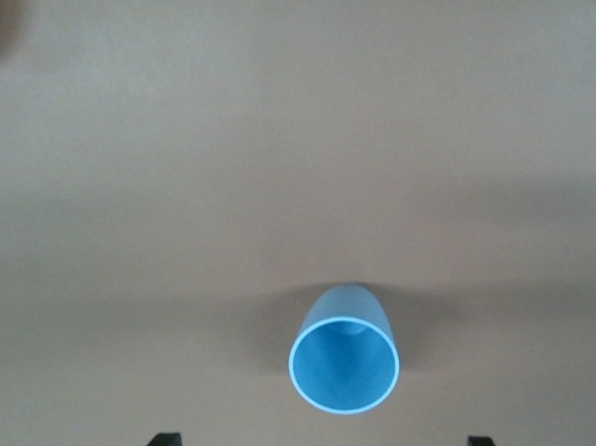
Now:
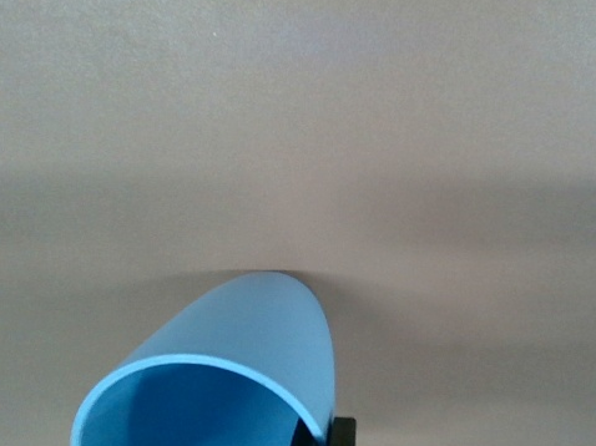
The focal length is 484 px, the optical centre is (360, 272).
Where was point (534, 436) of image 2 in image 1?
[499, 378]
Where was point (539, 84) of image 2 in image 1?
[489, 193]
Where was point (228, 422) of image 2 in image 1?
[340, 369]
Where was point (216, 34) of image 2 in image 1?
[327, 175]
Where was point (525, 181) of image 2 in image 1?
[485, 240]
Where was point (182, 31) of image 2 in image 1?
[310, 174]
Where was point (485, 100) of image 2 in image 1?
[463, 201]
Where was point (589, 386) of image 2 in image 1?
[528, 348]
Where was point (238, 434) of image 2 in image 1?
[347, 373]
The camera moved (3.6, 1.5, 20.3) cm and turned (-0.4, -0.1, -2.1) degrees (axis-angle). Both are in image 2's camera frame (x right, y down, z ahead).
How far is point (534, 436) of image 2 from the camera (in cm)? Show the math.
In image 1: (499, 378)
Lens distortion: small
With the camera's turn undone = (499, 378) rotated by (0.4, 0.1, 2.1) degrees = (496, 380)
Parallax in y = 380 − 436 = -56 px
Pixels from centre = 380 − 272 = 108 px
Depth = (focal length × move down − pixels from centre × move ahead) ÷ parallax = (484 × 1.5 − 108 × 20.3) ÷ (-56) = (726 − 2192.4) ÷ (-56) = -1466.4 ÷ (-56) = 26.2 cm
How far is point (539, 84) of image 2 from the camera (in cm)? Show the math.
In image 1: (489, 193)
Lens distortion: small
With the camera's turn undone = (489, 193) rotated by (0.4, 0.1, 2.1) degrees = (493, 194)
Parallax in y = 194 − 84 = 110 px
Pixels from centre = 194 − 272 = -78 px
Depth = (focal length × move down − pixels from centre × move ahead) ÷ parallax = (484 × 1.5 − (-78) × 20.3) ÷ 110 = (726 − (-1583.4)) ÷ 110 = 2309.4 ÷ 110 = 21.0 cm
